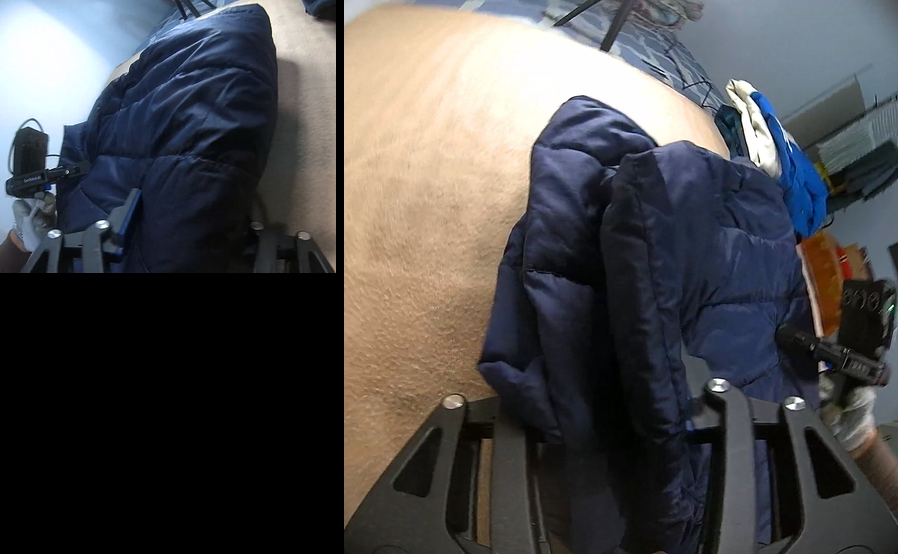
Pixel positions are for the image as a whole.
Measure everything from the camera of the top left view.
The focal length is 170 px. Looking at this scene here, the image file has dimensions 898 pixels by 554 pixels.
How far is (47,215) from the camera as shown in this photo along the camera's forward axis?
0.576 feet

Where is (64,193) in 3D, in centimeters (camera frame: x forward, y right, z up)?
(19.0, -13.9, -7.4)

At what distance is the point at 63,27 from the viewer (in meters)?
0.463

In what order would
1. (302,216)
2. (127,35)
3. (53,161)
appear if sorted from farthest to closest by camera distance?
(127,35)
(53,161)
(302,216)

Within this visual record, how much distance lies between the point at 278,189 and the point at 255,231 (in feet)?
0.182

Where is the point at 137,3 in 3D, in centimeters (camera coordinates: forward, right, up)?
(71.3, -17.1, 73.1)

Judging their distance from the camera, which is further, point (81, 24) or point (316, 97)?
point (81, 24)

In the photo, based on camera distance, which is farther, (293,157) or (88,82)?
(88,82)

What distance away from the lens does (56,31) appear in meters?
0.447

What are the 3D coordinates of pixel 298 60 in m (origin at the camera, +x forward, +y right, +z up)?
(0.129, 0.138, 0.084)

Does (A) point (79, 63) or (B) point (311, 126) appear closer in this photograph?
(B) point (311, 126)

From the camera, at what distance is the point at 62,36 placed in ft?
1.535

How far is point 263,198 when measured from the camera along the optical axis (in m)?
0.110

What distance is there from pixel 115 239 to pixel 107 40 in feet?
2.401

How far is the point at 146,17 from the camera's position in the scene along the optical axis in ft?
2.459

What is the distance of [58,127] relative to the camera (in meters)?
0.463

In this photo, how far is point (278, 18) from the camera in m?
0.176

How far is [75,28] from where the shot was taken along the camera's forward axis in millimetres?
498

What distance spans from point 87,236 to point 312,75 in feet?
0.689

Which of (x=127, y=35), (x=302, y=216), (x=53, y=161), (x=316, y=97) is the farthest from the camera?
(x=127, y=35)

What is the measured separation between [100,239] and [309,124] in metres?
0.159

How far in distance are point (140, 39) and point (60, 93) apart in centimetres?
45.3

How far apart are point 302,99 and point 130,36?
764 mm
